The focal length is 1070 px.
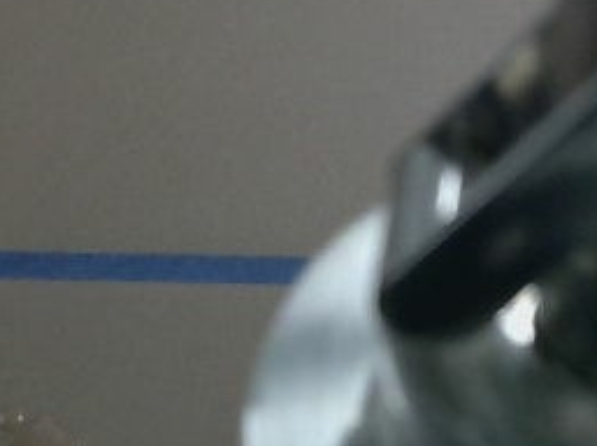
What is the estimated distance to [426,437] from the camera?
0.134m

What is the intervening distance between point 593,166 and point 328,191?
214 millimetres

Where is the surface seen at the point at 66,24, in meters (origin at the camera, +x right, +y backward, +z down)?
(-0.080, -0.385, -0.069)

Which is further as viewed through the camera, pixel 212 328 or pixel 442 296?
pixel 212 328

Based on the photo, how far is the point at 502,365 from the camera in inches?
5.40

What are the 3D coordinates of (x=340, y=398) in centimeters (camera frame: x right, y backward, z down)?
(0.6, -15.4, 2.5)

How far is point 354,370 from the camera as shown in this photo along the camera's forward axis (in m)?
0.156

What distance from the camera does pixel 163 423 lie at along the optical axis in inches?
10.70

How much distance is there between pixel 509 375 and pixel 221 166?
206 millimetres

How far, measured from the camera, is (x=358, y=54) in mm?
366

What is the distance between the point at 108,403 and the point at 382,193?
9.8 cm

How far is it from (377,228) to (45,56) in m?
0.227

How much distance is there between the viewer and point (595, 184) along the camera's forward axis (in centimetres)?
11.1

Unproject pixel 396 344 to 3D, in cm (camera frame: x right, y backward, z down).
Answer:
(1.2, -13.7, 1.5)

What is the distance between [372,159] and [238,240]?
50 mm

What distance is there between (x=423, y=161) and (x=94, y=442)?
0.534ft

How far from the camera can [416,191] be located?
0.130 meters

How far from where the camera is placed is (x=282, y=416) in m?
0.155

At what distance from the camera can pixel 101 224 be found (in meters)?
0.319
